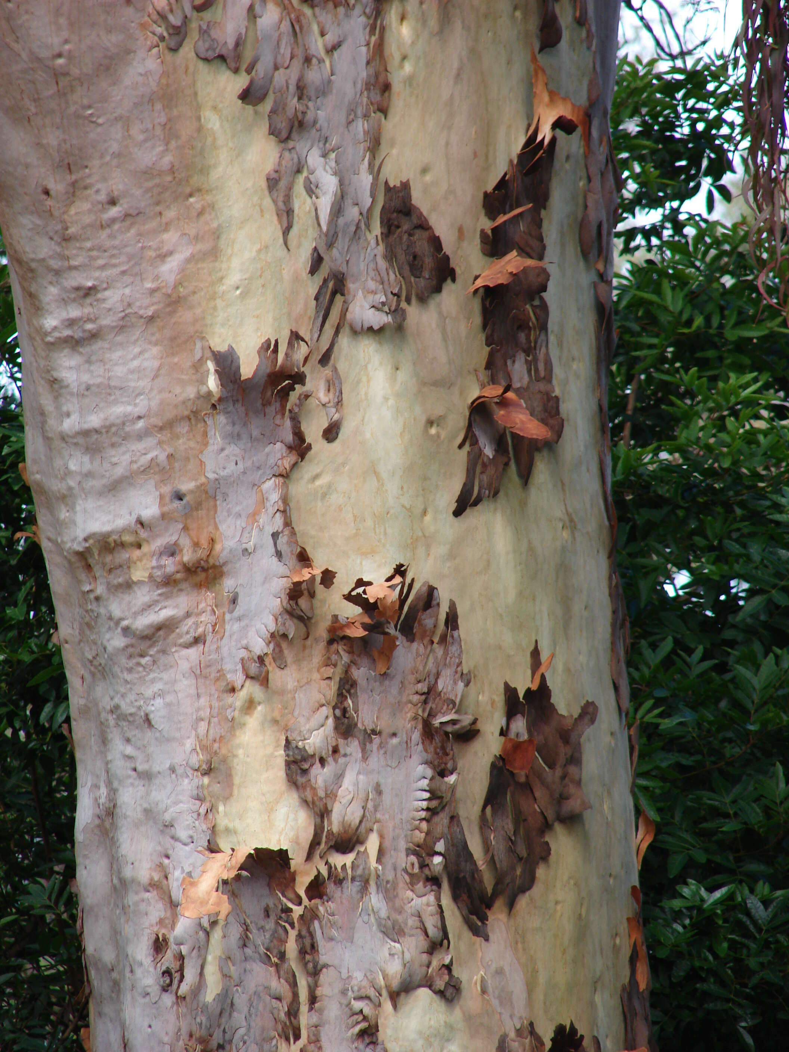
Distance from camera to the orange bark flake at (x=553, y=110): does it exceed 200 centimetres? Reply YES or NO.
Answer: NO
What is the direct line distance between the orange bark flake at (x=553, y=110) and the curled bark flake at (x=519, y=307) (centimetres)? A rough figure will do.
Answer: 19
What's the camera's distance to the curled bark flake at (x=519, y=307) (centimetres)? A rough figure will do.
Answer: 109
How far does pixel (x=262, y=492) lie from the point of view of this shot (centimetres)? A rough figure will do.
Answer: 105
the depth at pixel (x=271, y=416) (centimetres)? A rough figure will do.
Answer: 105
What's the camera depth reading for pixel (x=511, y=257) (centimetres)? A rough figure will do.
Answer: 107
Say the depth of pixel (x=207, y=159). (in centimetres) A rough figure will do.
Answer: 106
